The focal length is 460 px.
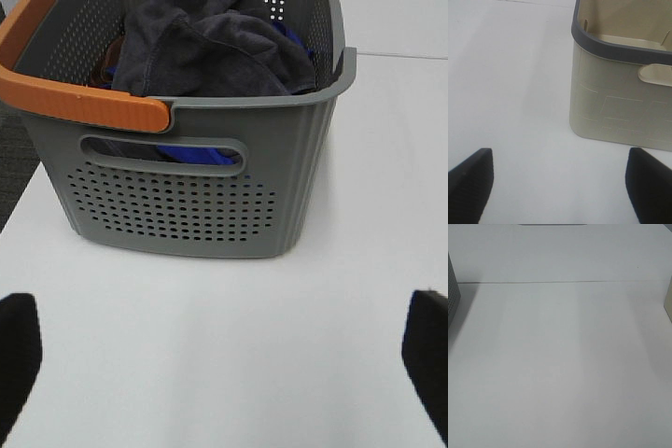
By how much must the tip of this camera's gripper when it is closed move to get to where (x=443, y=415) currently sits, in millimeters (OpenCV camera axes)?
(50, 17, -15)

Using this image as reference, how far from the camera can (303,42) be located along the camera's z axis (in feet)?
1.864

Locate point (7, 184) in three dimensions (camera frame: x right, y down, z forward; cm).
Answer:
(-70.1, -12.9, 150.1)

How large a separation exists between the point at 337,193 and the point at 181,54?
8.61 inches

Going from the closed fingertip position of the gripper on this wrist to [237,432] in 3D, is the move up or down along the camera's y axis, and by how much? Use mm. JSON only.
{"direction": "down", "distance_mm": 126}

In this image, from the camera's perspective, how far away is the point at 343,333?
39.6cm

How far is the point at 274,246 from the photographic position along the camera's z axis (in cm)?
42.5

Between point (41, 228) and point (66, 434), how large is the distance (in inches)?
8.02

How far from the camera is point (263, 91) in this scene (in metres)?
0.457

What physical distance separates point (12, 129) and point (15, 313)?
176.2cm

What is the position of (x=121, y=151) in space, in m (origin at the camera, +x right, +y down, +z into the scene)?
(-0.097, -0.069, 0.435)

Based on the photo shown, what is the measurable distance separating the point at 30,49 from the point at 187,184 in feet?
0.560

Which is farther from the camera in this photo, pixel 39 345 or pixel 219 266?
pixel 219 266

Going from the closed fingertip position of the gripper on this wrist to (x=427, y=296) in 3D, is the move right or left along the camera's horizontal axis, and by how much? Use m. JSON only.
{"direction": "right", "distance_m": 0.050}

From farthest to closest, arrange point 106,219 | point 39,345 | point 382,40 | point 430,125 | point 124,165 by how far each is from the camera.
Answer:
point 382,40, point 430,125, point 106,219, point 124,165, point 39,345

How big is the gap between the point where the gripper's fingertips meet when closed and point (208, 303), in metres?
0.295

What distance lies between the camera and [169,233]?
407 mm

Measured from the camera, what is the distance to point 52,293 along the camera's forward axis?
16.51 inches

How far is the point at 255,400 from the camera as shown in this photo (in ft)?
1.184

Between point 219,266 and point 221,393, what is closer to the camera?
point 221,393

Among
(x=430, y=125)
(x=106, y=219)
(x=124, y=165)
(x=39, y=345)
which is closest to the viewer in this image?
(x=39, y=345)

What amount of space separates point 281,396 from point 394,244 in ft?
0.626

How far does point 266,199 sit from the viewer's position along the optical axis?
36.9 centimetres

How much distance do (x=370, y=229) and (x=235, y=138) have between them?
22.0cm

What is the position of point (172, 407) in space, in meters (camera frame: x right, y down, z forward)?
(-0.039, 0.139, 0.358)

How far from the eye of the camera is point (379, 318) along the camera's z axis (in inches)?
15.97

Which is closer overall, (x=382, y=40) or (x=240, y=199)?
(x=240, y=199)
